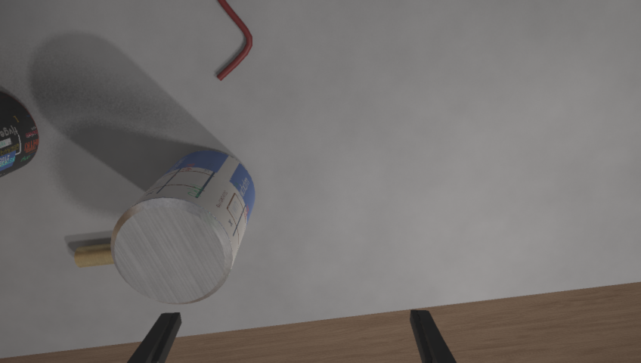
(1) Which is closer to the gripper's jaws: the can seen at (185, 229), or the spot at pixel (483, 25)?
Solution: The can seen at (185, 229) is closer.
(2) Is the gripper more to the left than the spot at pixel (509, 228) is? Answer yes or no.
Solution: Yes.
(3) Must the jaws be moved left so they line up with the spot at pixel (459, 158)? Answer yes or no.
Solution: No.
